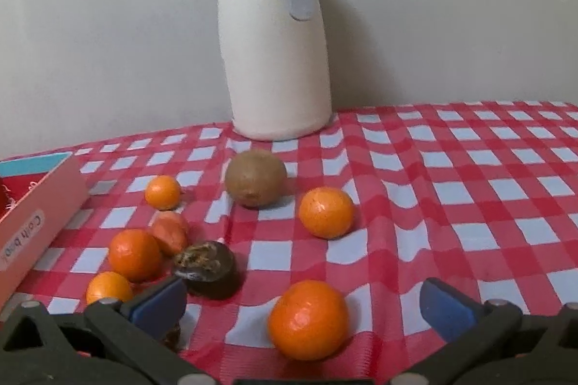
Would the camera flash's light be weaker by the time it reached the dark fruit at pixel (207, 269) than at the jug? no
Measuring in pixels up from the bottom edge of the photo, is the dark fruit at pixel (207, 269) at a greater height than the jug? no
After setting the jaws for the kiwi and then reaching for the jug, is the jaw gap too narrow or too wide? too narrow
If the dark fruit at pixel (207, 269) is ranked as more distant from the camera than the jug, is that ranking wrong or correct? wrong
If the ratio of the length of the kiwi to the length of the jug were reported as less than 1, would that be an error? no
